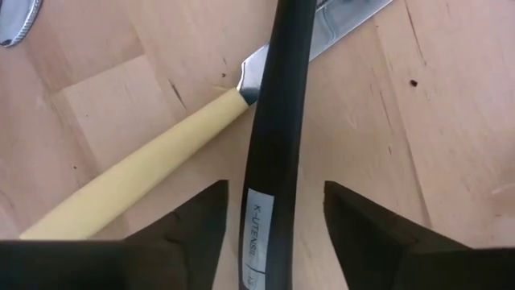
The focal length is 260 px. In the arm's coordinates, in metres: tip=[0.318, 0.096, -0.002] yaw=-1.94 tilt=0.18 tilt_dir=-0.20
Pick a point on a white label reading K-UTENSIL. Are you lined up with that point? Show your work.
White label reading K-UTENSIL: pixel (260, 200)
Going straight down, the gripper lands at: (280, 190)
Error right in the picture ≈ -0.008 m
Error up in the picture ≈ 0.005 m, ignoring height (the point only appears below the landing spot because of the viewpoint)
Picture right, in the arm's axes = (cos(yaw), sin(yaw)) = (cos(-1.94), sin(-1.94)) = (-0.361, -0.933)
Picture up, in the arm's axes = (-sin(yaw), cos(yaw)) = (0.933, -0.361)
Move = error right · picture right + error up · picture up = -0.008 · (-0.361, -0.933) + 0.005 · (0.933, -0.361) = (0.008, 0.006) m
Goal = tip + move = (0.318, 0.096) + (0.008, 0.006) = (0.326, 0.102) m
Length of the move = √(0.008² + 0.006²) = 0.010 m
Lined up (within 0.02 m)? 0.010 < 0.02, so yes
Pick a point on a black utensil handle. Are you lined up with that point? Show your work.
Black utensil handle: pixel (272, 161)
Going straight down, the gripper lands at: (280, 190)
Error right in the picture ≈ -0.005 m
Error up in the picture ≈ 0.018 m
Picture right, in the arm's axes = (cos(yaw), sin(yaw)) = (cos(-1.94), sin(-1.94)) = (-0.361, -0.933)
Picture up, in the arm's axes = (-sin(yaw), cos(yaw)) = (0.933, -0.361)
Move = error right · picture right + error up · picture up = -0.005 · (-0.361, -0.933) + 0.018 · (0.933, -0.361) = (0.019, -0.002) m
Goal = tip + move = (0.318, 0.096) + (0.019, -0.002) = (0.337, 0.094) m
Length of the move = √(0.019² + (-0.002)²) = 0.019 m
Lined up (within 0.02 m)? 0.019 < 0.02, so yes
